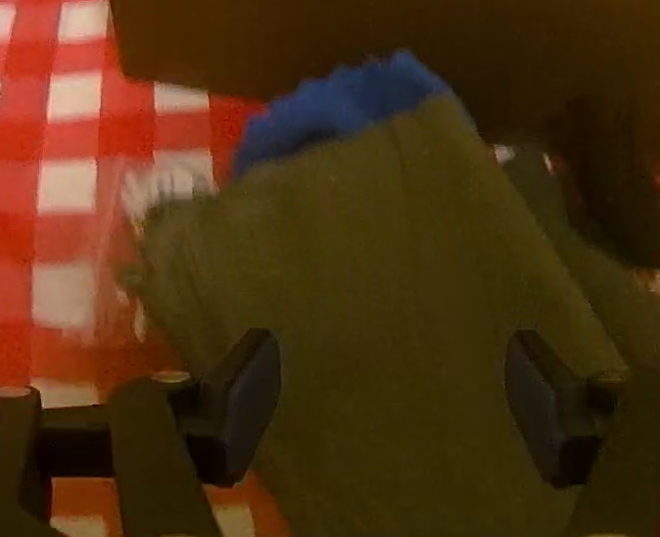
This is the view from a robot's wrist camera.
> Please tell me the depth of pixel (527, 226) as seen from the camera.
26.4 cm
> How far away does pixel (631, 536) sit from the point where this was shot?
6.4 cm
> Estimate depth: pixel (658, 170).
34.6 cm
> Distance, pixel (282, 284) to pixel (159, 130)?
12.8 cm
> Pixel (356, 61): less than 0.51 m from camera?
yes
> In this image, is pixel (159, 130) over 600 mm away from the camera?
no
